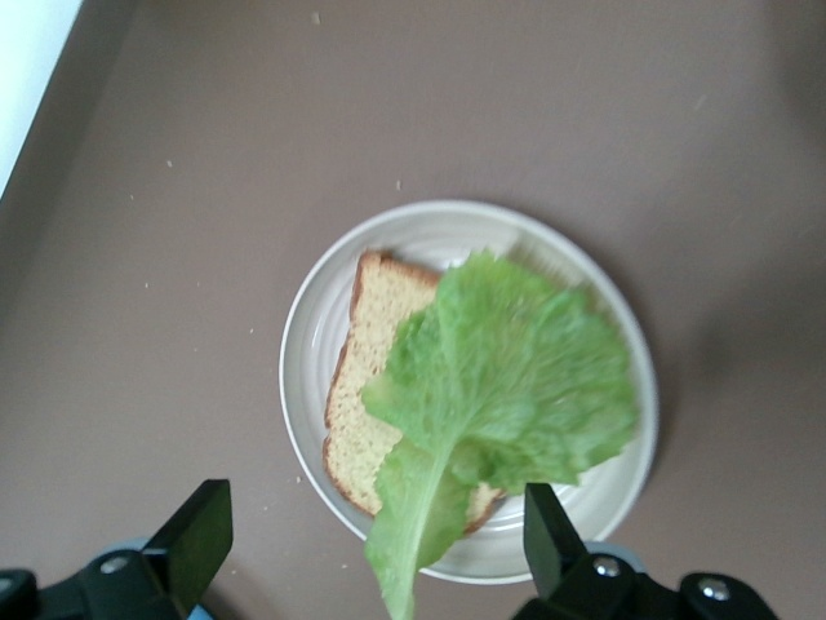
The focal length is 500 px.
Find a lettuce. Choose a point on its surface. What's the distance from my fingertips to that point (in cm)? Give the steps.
Where the fingertips would meet: pixel (383, 494), depth ≈ 16.4 cm
Lettuce: pixel (506, 390), depth ≈ 22.7 cm
Forward = object depth - fingertip depth = 22.7 - 16.4 = 6.3 cm
Right of the fingertips ≈ 5.2 cm
Down from the fingertips ≈ -2.4 cm
Distance = sqrt(forward^2 + right^2 + down^2) = sqrt(6.3^2 + 5.2^2 + (-2.4)^2) = 8.5 cm
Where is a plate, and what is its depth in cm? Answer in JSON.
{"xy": [434, 233], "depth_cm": 25.6}
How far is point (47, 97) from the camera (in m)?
0.38
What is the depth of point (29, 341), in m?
0.43
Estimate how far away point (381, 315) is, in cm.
26.6
